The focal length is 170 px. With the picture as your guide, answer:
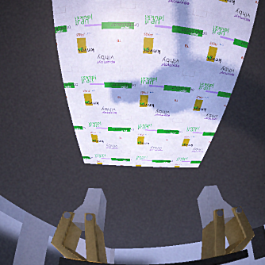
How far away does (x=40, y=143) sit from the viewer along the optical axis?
273 millimetres

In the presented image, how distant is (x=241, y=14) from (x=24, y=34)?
23.5 cm

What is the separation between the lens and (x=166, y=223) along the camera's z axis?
0.543m

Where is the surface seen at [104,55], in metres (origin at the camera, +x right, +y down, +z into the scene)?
(-0.030, -0.083, 0.170)

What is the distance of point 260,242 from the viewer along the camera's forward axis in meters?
0.977

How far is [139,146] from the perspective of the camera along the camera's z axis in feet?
0.874

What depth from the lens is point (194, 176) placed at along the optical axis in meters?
0.323

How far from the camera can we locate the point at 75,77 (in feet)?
0.621

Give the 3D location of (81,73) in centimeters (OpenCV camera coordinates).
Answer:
(-5.9, -6.8, 18.6)

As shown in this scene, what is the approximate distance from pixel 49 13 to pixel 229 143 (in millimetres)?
308

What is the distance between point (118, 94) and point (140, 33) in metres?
0.079

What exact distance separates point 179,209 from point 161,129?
316 mm

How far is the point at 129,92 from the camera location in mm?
202

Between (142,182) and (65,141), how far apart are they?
172mm

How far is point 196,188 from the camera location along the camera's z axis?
1.176ft

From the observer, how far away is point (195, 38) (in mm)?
151

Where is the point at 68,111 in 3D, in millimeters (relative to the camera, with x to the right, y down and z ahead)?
(-89, -29, 225)
